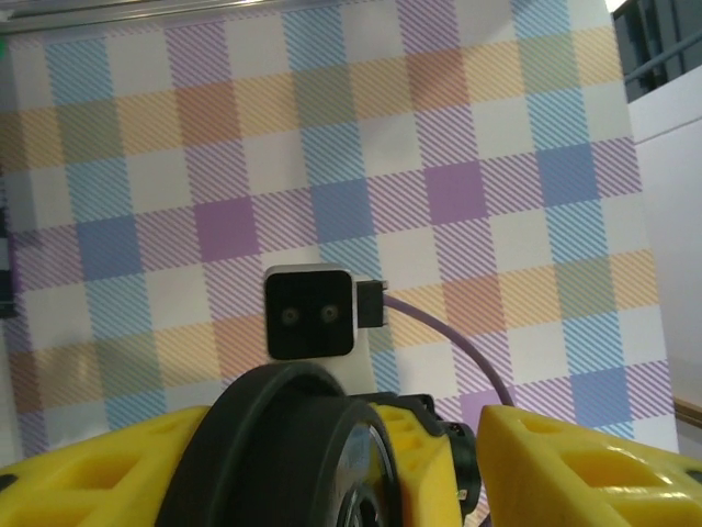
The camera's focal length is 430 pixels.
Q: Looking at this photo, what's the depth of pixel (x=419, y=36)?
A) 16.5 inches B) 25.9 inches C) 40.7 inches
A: B
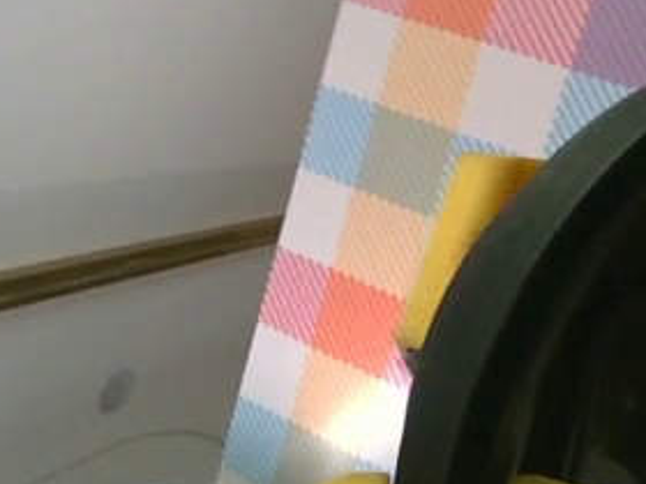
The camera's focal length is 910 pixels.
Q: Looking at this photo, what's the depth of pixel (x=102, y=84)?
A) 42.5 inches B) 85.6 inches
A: B
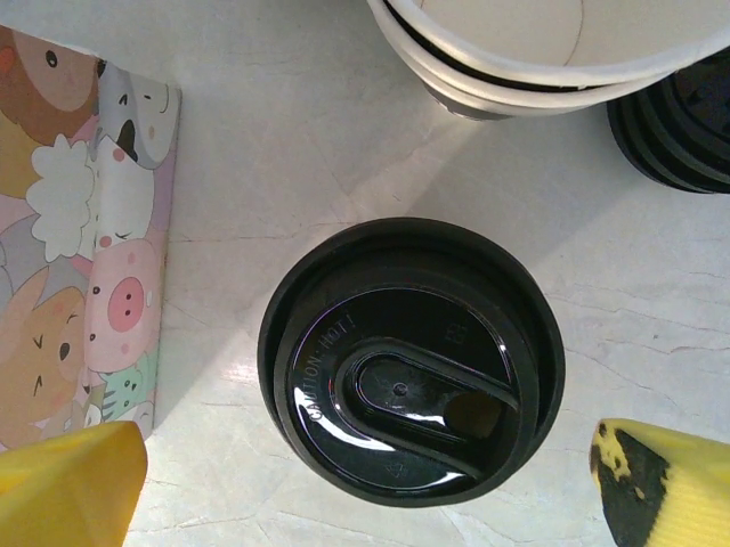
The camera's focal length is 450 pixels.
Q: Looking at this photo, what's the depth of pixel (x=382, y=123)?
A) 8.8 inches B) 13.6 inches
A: A
